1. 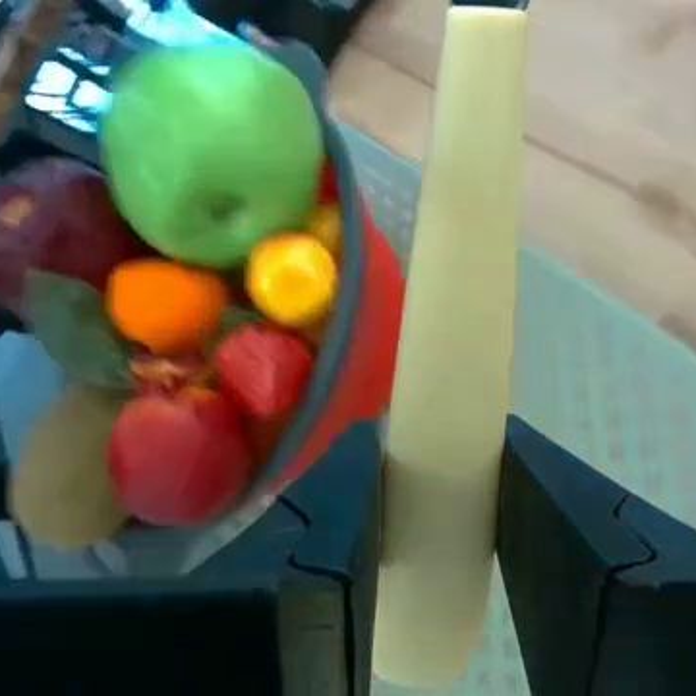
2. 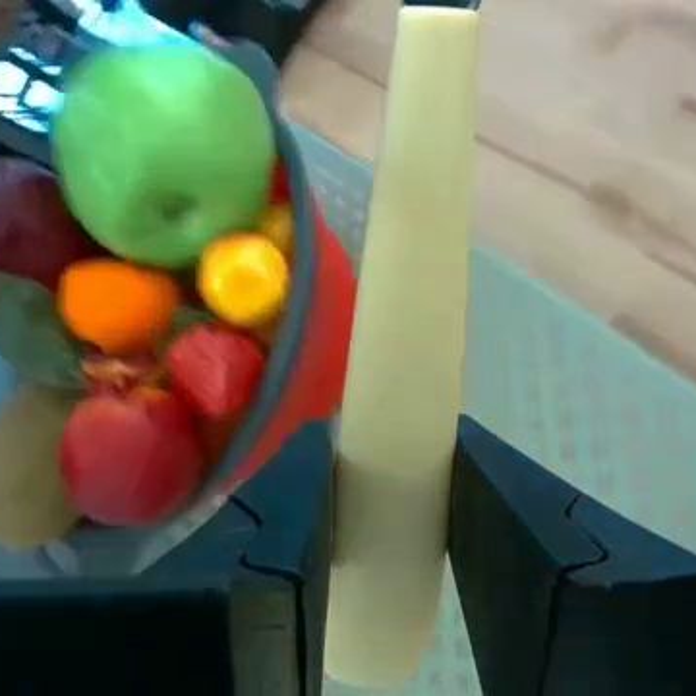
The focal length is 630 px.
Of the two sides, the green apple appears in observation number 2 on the left.
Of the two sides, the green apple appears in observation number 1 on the left.
